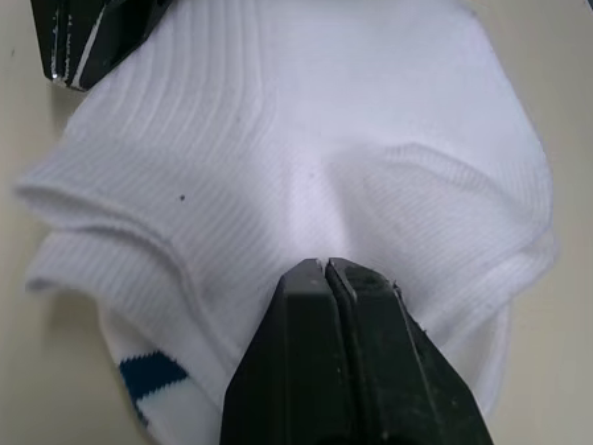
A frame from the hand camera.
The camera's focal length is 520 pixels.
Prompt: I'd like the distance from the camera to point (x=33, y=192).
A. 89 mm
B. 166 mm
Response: A.

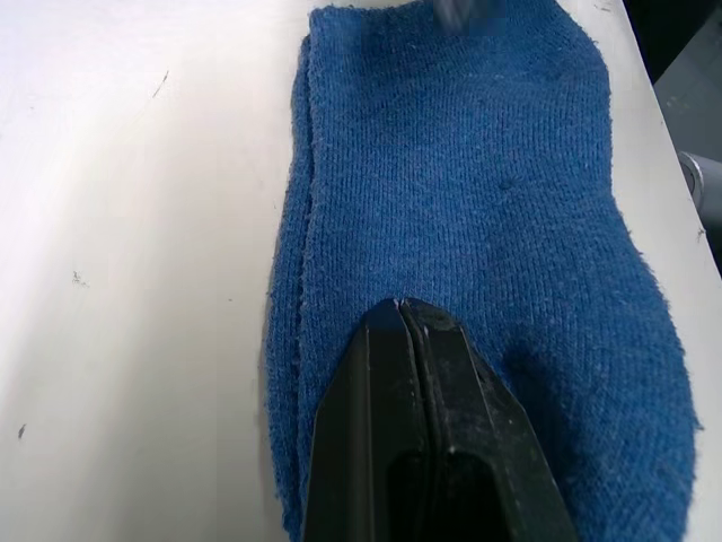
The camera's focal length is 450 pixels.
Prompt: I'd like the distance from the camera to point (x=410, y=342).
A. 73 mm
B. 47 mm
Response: A.

